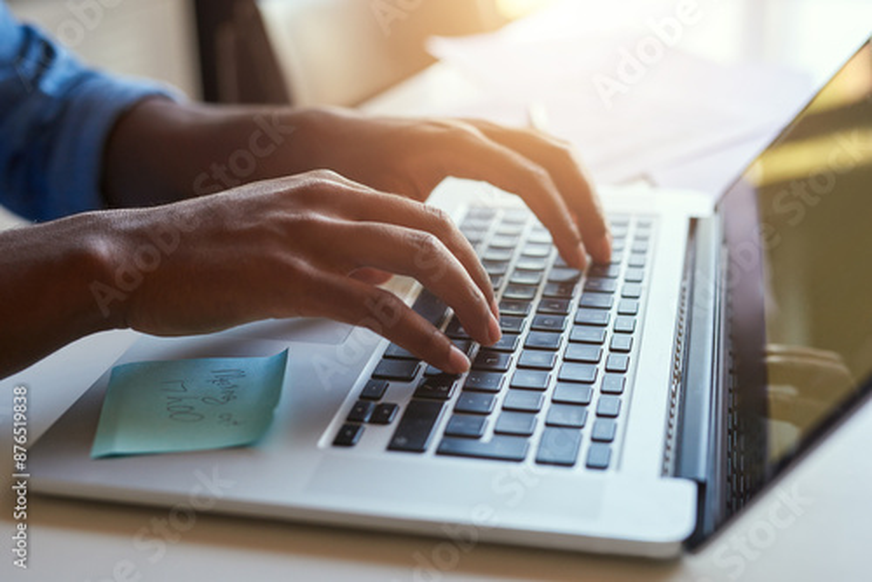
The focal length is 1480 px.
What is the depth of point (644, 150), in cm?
93.1
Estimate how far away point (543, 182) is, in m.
0.74
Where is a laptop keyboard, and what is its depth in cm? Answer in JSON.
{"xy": [529, 361], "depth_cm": 63.4}
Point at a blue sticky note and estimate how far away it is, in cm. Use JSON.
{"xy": [189, 405], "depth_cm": 59.8}
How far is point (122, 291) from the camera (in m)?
0.61
